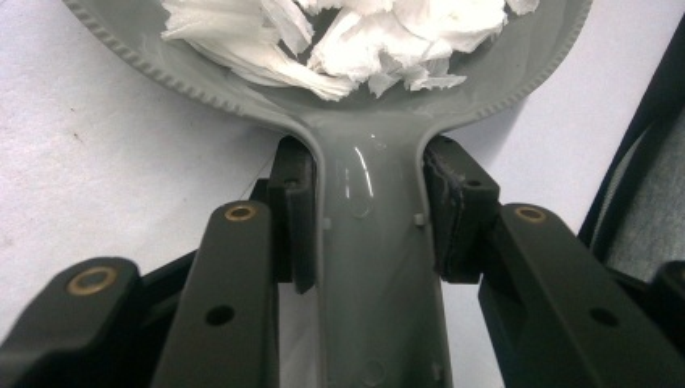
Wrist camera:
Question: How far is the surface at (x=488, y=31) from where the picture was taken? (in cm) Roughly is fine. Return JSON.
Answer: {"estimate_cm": 11}

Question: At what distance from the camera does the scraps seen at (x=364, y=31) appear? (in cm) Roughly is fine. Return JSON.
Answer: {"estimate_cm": 10}

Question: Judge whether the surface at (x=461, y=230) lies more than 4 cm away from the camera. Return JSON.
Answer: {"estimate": true}

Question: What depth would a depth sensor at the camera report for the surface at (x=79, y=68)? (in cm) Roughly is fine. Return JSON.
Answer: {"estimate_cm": 11}

